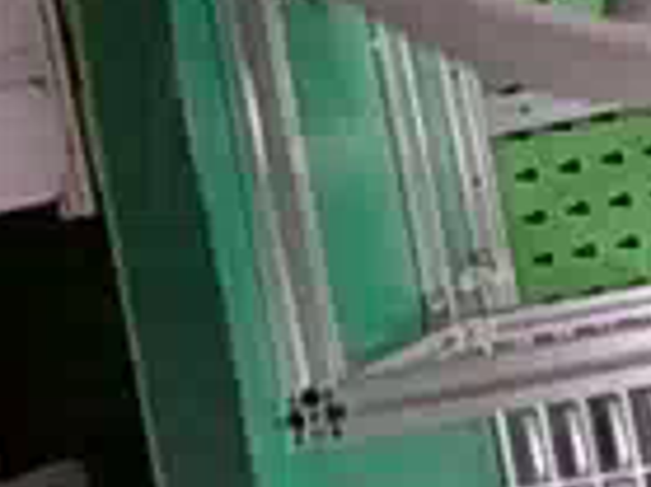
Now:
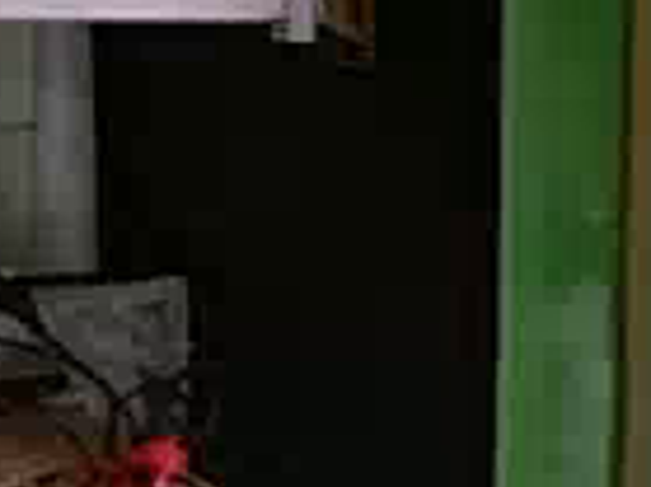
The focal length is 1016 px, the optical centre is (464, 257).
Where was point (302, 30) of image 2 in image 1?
[82, 203]
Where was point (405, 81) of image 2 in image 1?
hidden
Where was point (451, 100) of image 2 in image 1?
hidden
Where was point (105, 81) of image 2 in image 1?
out of view
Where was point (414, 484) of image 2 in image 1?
out of view
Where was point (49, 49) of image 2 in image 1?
out of view
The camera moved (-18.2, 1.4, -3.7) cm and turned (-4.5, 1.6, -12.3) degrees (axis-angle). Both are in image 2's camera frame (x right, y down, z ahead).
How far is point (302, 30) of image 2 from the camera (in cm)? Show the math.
Match in image 1: (82, 203)
Lens distortion: small
With the camera's turn undone = (82, 203) rotated by (4.5, -1.6, 12.3) degrees = (75, 37)
Disparity in x = 75 - 302 = -227 px
Pixels from centre = 75 - 464 = -389 px
Depth = (focal length * move right - pixels from centre * move ahead) / disparity = (1016 * (-18.2) - (-389) * (-3.7)) / (-227) = (-18491.2 - 1439.3) / (-227) = -19930.5 / (-227) = 87.8 cm
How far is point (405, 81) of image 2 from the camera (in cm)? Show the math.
Match in image 1: hidden, so can't triangulate
Depth ≈ 126.8 cm
